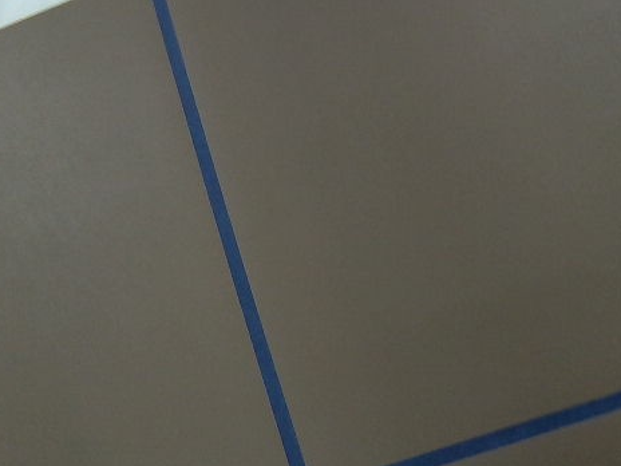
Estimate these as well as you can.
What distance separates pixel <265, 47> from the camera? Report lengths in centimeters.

44.6 cm

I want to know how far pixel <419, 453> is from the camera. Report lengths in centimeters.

36.8 cm

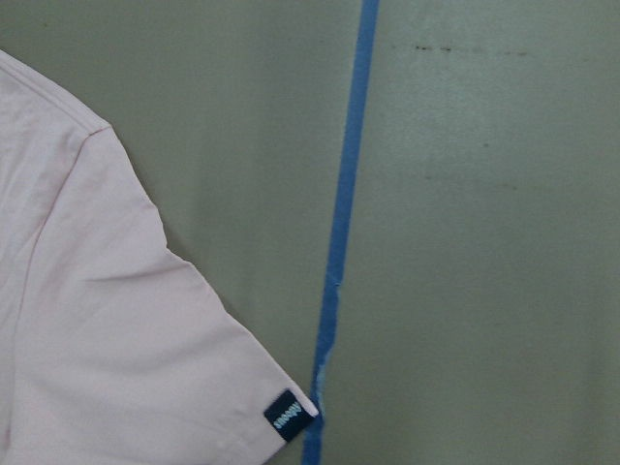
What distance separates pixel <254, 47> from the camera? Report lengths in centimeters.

28.3 cm

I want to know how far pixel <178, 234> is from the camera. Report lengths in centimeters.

26.7 cm

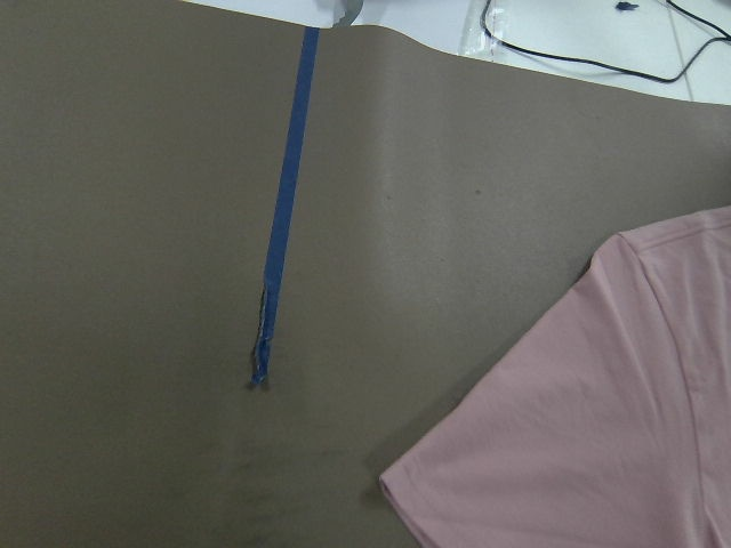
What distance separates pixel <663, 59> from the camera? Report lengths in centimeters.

59.7 cm

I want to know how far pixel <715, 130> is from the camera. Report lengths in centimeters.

40.7 cm

